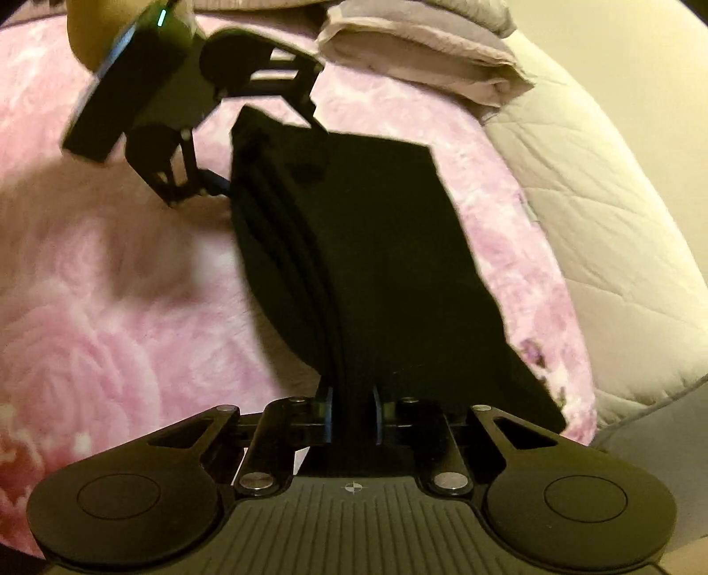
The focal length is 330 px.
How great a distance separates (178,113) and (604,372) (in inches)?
23.63

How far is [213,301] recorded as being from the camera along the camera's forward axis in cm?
22.6

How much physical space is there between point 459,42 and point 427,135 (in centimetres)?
26.3

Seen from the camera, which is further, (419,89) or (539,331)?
(419,89)

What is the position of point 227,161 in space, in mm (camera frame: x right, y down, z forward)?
(-110, -137, 278)

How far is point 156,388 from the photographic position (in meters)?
0.189

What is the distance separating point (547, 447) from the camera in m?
0.060

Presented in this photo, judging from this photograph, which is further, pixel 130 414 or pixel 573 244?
pixel 573 244

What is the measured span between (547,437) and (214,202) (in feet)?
0.903

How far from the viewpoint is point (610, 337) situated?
0.373m

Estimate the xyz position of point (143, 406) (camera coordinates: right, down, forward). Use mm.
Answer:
(-133, 68, 181)

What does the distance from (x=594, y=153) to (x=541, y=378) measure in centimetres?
41.9

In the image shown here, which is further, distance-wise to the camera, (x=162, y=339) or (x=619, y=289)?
(x=619, y=289)

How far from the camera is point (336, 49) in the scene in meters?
0.491

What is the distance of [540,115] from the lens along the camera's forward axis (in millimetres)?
497

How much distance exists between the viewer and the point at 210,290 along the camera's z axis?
0.748 ft

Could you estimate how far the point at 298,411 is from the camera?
0.297 ft

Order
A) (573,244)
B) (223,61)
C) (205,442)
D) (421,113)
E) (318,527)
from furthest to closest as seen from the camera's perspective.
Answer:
(421,113)
(573,244)
(223,61)
(205,442)
(318,527)

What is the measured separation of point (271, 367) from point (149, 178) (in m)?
0.174

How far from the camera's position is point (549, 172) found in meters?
0.471

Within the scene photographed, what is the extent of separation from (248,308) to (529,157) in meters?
0.594

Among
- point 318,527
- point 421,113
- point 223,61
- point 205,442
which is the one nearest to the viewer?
point 318,527

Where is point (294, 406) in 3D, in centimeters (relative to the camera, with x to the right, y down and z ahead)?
(-1.4, 3.0, 9.2)
